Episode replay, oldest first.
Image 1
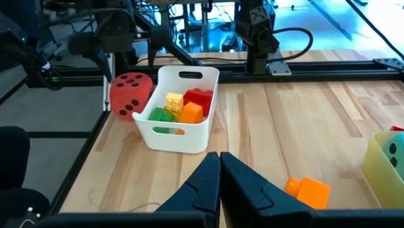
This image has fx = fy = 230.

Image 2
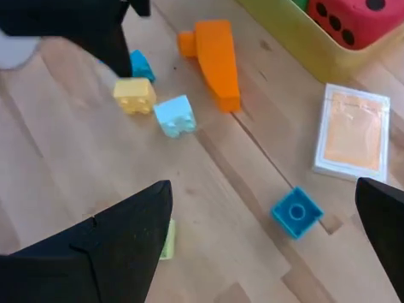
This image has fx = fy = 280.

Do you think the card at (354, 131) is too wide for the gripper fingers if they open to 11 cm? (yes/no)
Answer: no
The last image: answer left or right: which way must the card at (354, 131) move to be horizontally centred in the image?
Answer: left
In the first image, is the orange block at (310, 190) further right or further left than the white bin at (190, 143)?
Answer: right
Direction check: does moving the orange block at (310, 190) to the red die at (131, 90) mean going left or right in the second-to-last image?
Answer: left
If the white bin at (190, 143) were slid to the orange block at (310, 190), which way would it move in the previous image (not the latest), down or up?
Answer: down
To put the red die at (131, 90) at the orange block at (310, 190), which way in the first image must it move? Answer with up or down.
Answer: down
